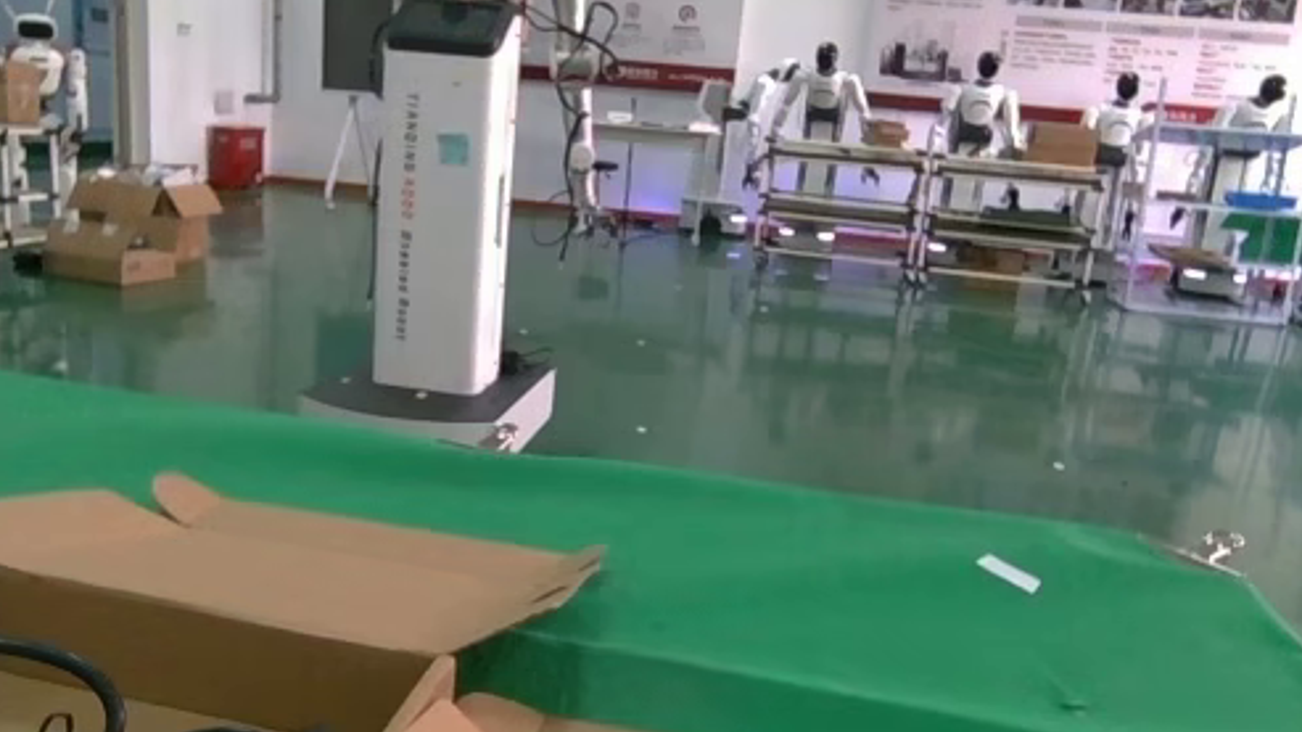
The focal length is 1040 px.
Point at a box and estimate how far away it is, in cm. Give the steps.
Pixel: (1055, 144)
Opposite edges: (1029, 141), (1098, 148)
Span in pixels = √((1098 - 1029)² + (148 - 141)²) = 69 px
Actual span ≈ 36.1 cm
Depth = focal length × actual span / span in pixels = 1040 × 36.1 / 69 = 544.1 cm
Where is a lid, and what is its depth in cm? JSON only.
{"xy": [291, 572], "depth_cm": 57.3}
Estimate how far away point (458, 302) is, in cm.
255.8
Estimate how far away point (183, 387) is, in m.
3.433
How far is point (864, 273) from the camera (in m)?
5.922
